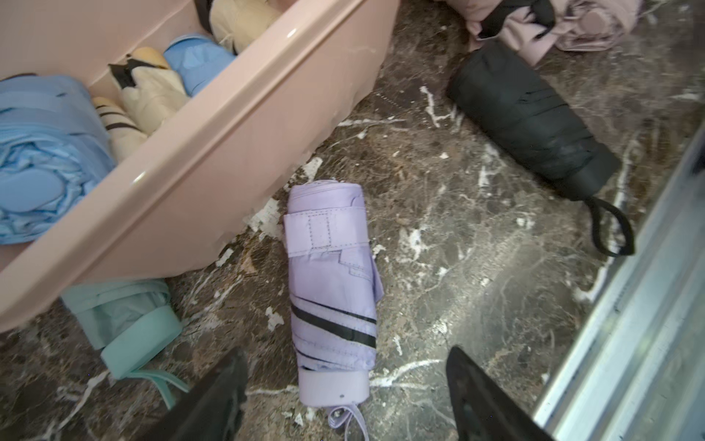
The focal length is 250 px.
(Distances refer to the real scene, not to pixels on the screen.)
> How far does the spot at pixel (583, 341) sit from the spot at pixel (564, 84)?
Approx. 23.7 centimetres.
> Kindly provide the distance between the spot at pixel (218, 80) and the spot at pixel (543, 149).
Approx. 25.3 centimetres.
> Can you tell how much farther the camera is from the spot at pixel (564, 84) than from the spot at pixel (98, 58)?
Approx. 6.2 centimetres.
